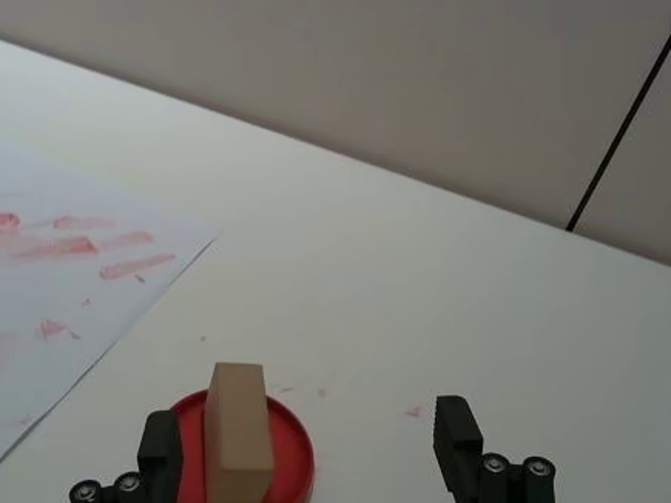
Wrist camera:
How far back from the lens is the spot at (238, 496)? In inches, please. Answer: 8.1 in.
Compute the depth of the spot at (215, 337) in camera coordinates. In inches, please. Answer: 11.7 in.
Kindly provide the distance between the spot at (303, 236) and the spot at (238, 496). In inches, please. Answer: 7.6 in.
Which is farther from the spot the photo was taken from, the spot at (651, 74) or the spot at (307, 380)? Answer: The spot at (651, 74).
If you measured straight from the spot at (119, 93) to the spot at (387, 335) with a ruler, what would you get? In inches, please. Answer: 11.8 in.
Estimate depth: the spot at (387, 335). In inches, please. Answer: 12.8 in.
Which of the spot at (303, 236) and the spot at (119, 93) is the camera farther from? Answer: The spot at (119, 93).
